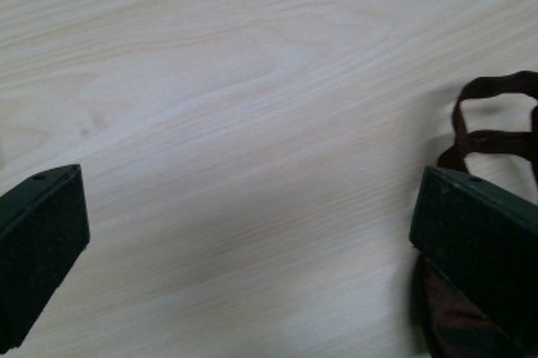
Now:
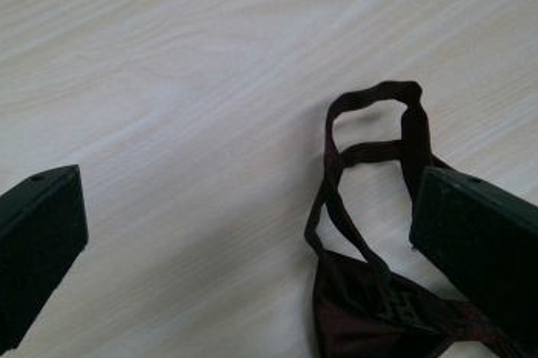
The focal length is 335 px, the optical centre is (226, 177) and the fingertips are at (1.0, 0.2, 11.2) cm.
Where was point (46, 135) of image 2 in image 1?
[171, 77]
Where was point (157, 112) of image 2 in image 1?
[280, 72]
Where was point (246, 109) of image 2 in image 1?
[367, 83]
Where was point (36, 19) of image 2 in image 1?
out of view
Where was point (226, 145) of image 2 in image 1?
[344, 113]
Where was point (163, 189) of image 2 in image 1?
[278, 145]
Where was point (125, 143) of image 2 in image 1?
[246, 95]
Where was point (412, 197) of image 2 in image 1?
out of view
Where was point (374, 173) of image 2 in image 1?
[489, 164]
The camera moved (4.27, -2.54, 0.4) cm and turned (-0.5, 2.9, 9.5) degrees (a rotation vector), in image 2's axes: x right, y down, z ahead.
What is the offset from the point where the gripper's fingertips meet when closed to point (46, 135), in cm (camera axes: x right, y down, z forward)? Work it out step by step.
In image 1: (171, 77)
Lens distortion: small
Without the rotation = (171, 77) rotated by (0.5, -2.9, -9.5) degrees = (137, 85)
Shift in x = 137 - 46 = 91 px
Pixels from centre = 137 - 226 = -89 px
Depth = (focal length · move right - pixels from centre · move ahead) / shift = (335 · 4.27 - (-89) · 0.4) / 91 = (1430.45 - (-35.6)) / 91 = 1466.05 / 91 = 16.1 cm
Right of the camera = (x - centre x) · depth / focal length = (46 - 226) · 16.1 / 335 = -8.7 cm
Down from the camera = (y - centre y) · depth / focal length = (135 - 177) · 16.1 / 335 = -2.0 cm
From the fingertips = (right, down, depth) - fingertips = (-8.7, -2.0, 16.1) - (1.0, 0.2, 11.2) = (-9.7, -2.2, 4.9) cm
Is that point where the fingertips would close? no
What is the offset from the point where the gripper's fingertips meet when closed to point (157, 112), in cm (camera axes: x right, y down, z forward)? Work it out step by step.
In image 1: (280, 72)
Lens distortion: small
Without the rotation = (280, 72) rotated by (0.5, -2.9, -9.5) degrees = (245, 63)
Shift in x = 245 - 157 = 88 px
Pixels from centre = 245 - 226 = 19 px
Depth = (focal length · move right - pixels from centre · move ahead) / shift = (335 · 4.27 - 19 · 0.4) / 88 = (1430.45 - 7.6) / 88 = 1422.85 / 88 = 16.2 cm
Right of the camera = (x - centre x) · depth / focal length = (157 - 226) · 16.2 / 335 = -3.3 cm
Down from the camera = (y - centre y) · depth / focal length = (112 - 177) · 16.2 / 335 = -3.1 cm
From the fingertips = (right, down, depth) - fingertips = (-3.3, -3.1, 16.2) - (1.0, 0.2, 11.2) = (-4.3, -3.3, 5.0) cm
Is that point where the fingertips would close? no
